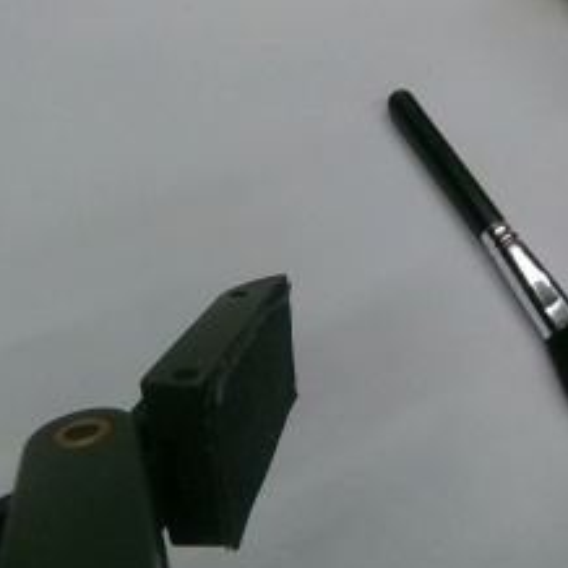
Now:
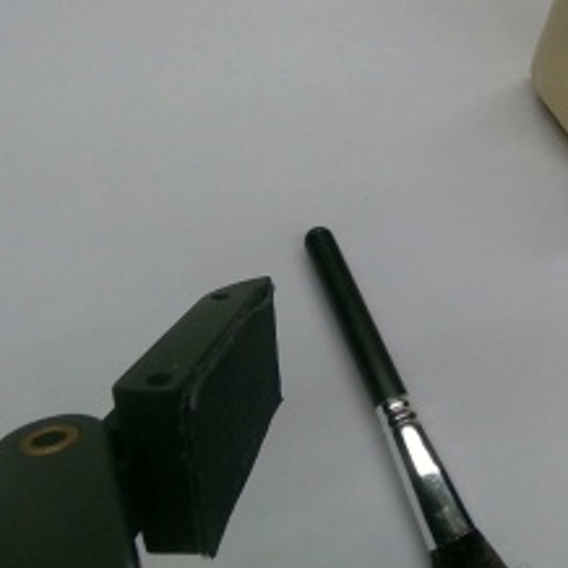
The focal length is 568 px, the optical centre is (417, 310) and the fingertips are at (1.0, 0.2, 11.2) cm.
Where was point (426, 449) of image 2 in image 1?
[531, 262]
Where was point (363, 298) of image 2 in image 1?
[451, 146]
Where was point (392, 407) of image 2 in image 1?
[497, 231]
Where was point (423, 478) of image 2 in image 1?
[533, 285]
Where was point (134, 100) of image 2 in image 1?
out of view
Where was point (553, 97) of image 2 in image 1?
out of view
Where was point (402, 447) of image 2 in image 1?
[511, 263]
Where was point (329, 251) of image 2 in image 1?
[413, 109]
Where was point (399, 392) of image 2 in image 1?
[500, 218]
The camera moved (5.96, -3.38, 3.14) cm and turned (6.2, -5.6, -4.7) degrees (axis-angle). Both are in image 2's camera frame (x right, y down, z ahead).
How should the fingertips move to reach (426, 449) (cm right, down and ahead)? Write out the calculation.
In image 1: (531, 262)
Lens distortion: small
Without the rotation = (531, 262) rotated by (-6.2, 5.6, 4.7) degrees = (591, 335)
Disparity in x = 591 - 426 = 165 px
Pixels from centre = 591 - 417 = 174 px
Depth = (focal length · move right - pixels from centre · move ahead) / disparity = (568 · 5.96 - 174 · 3.14) / 165 = (3385.28 - 546.36) / 165 = 2838.92 / 165 = 17.2 cm
Right of the camera = (x - centre x) · depth / focal length = (426 - 417) · 17.2 / 568 = 0.3 cm
Down from the camera = (y - centre y) · depth / focal length = (449 - 310) · 17.2 / 568 = 4.2 cm
From the fingertips = (right, down, depth) - fingertips = (0.3, 4.2, 17.2) - (1.0, 0.2, 11.2) = (-0.7, 4.0, 6.0) cm
Is that point where the fingertips would close? no
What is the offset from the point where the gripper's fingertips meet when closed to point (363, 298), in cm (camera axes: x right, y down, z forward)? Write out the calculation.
In image 1: (451, 146)
Lens distortion: small
Without the rotation = (451, 146) rotated by (-6.2, 5.6, 4.7) degrees = (516, 215)
Disparity in x = 516 - 363 = 153 px
Pixels from centre = 516 - 417 = 99 px
Depth = (focal length · move right - pixels from centre · move ahead) / disparity = (568 · 5.96 - 99 · 3.14) / 153 = (3385.28 - 310.86) / 153 = 3074.42 / 153 = 20.1 cm
Right of the camera = (x - centre x) · depth / focal length = (363 - 417) · 20.1 / 568 = -1.9 cm
Down from the camera = (y - centre y) · depth / focal length = (298 - 310) · 20.1 / 568 = -0.4 cm
From the fingertips = (right, down, depth) - fingertips = (-1.9, -0.4, 20.1) - (1.0, 0.2, 11.2) = (-2.9, -0.6, 8.9) cm
Is that point where the fingertips would close? no
